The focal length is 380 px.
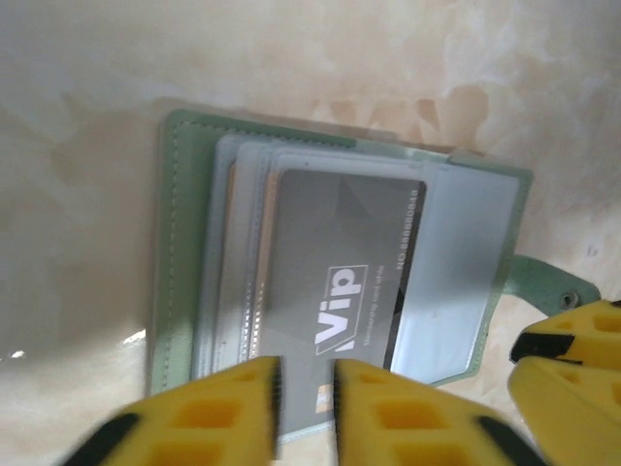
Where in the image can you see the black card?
(340, 271)

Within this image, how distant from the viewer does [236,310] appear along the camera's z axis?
0.107 meters

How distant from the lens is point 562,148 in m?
0.188

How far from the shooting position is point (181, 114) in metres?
0.095

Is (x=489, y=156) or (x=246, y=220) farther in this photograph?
(x=489, y=156)

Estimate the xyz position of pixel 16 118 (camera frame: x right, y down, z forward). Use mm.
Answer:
(-60, -25, 79)

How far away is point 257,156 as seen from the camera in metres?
0.097

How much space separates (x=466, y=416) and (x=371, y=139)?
0.089m

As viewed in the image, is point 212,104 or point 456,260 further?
point 456,260

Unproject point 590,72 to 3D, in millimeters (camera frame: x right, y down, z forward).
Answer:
(138, -79, 182)

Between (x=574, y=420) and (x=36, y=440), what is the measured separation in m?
0.144

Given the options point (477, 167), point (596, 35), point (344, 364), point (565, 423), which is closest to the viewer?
point (344, 364)

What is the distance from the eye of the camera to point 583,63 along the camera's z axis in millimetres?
177

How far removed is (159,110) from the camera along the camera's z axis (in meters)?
0.092

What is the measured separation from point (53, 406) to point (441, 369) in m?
0.149

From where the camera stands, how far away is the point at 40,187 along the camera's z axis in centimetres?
8.4

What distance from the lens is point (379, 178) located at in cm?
11.8
